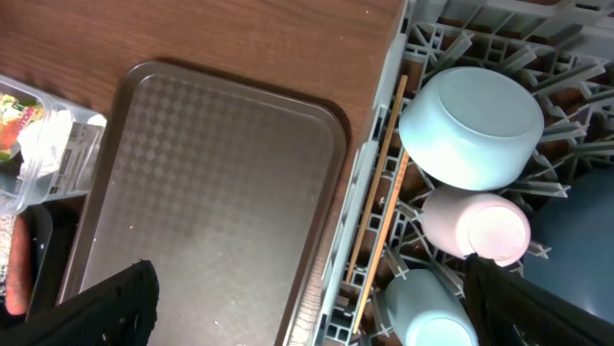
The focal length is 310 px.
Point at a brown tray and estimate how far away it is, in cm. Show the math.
Pixel: (223, 152)
Edge pixels: (93, 185), (315, 248)
Size in pixels = sqrt((315 - 93)^2 + (248 - 185)^2) = 231 px
Real size: about 29.9 cm
Distance from the camera = focal length * real size / size in pixels = 310 * 29.9 / 231 = 40.1 cm
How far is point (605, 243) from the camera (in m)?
0.25
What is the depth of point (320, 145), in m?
0.37
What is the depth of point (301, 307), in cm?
37.6
